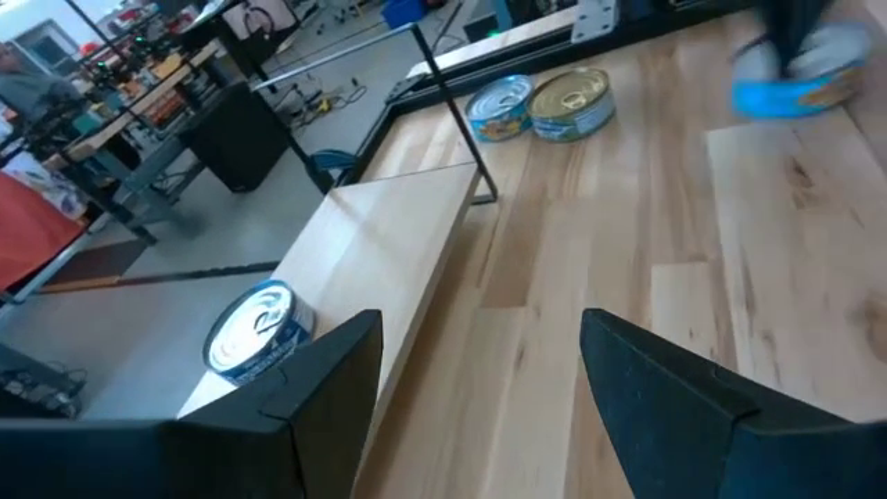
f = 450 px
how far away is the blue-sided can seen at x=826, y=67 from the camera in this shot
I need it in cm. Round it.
32 cm
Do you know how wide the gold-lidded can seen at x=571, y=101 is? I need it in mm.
79 mm
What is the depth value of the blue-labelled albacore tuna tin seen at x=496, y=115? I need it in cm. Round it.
50 cm
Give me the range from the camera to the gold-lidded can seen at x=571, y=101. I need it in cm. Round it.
45 cm
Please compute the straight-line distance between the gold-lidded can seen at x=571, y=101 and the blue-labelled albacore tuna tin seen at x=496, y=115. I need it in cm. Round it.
9 cm
